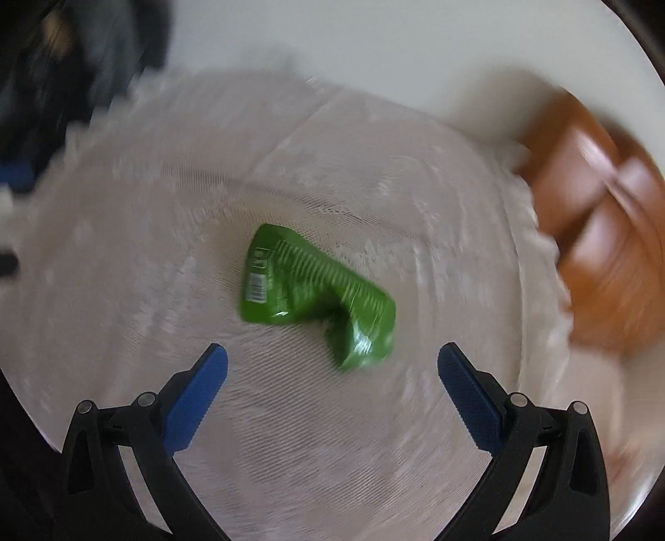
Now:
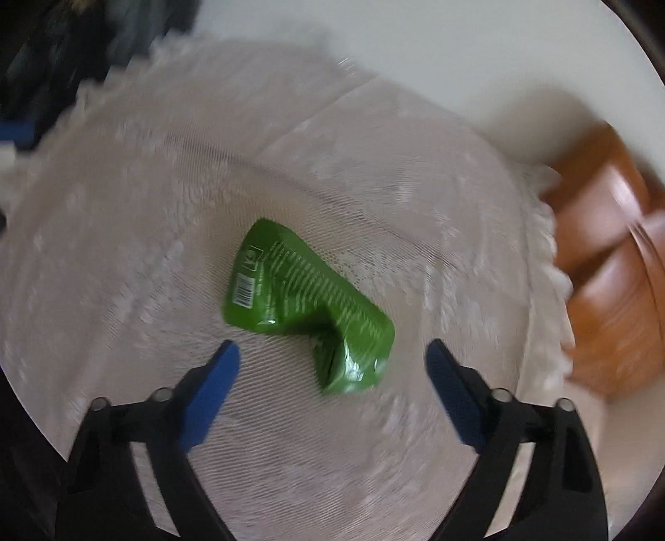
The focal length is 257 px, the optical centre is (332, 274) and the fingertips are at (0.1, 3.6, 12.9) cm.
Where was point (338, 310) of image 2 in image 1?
[341, 289]
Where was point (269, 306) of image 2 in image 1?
[281, 299]
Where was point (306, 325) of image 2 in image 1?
[316, 310]
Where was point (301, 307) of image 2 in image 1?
[309, 292]
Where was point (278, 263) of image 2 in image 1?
[284, 257]
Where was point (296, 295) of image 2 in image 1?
[303, 282]
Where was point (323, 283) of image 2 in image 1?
[325, 268]
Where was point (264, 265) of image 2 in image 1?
[272, 261]
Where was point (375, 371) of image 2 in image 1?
[384, 343]
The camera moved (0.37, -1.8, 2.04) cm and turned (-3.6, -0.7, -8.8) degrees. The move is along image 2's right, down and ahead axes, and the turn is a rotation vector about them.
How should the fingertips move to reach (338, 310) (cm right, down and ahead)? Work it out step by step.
Match in image 1: (341, 289)
Lens distortion: small
Corrected for the turn = (341, 289) rotated by (3.6, 0.7, 8.8) degrees = (343, 274)
Shift in y = 274 − 310 = -36 px
Pixels from centre = 274 − 274 = 0 px
Depth = (focal length × move down − pixels from centre × move ahead) / shift = (257 × (-1.8) − 0 × 2.04) / (-36) = (-462.6 − 0) / (-36) = -462.6 / (-36) = 12.9 cm
Right of the camera = (x − centre x) × depth / focal length = (338 − 332) × 12.9 / 257 = 0.3 cm
Down from the camera = (y − centre y) × depth / focal length = (310 − 274) × 12.9 / 257 = 1.8 cm
Offset = (right, down, depth) − fingertips = (0.3, 1.8, 12.9) − (0.1, 3.6, 12.9) = (0.2, -1.8, 0.0) cm
Is that point where the fingertips would close? maybe
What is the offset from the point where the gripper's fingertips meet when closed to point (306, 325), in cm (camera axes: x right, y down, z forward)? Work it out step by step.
Match in image 1: (316, 310)
Lens distortion: small
Corrected for the turn = (316, 310) rotated by (3.6, 0.7, 8.8) degrees = (315, 291)
Shift in y = 291 − 325 = -34 px
Pixels from centre = 291 − 274 = 17 px
Depth = (focal length × move down − pixels from centre × move ahead) / shift = (257 × (-1.8) − 17 × 2.04) / (-34) = (-462.6 − 34.68) / (-34) = -497.28 / (-34) = 14.6 cm
Right of the camera = (x − centre x) × depth / focal length = (306 − 332) × 14.6 / 257 = -1.5 cm
Down from the camera = (y − centre y) × depth / focal length = (325 − 274) × 14.6 / 257 = 2.9 cm
Offset = (right, down, depth) − fingertips = (-1.5, 2.9, 14.6) − (0.1, 3.6, 12.9) = (-1.6, -0.7, 1.7) cm
Is that point where the fingertips would close? no
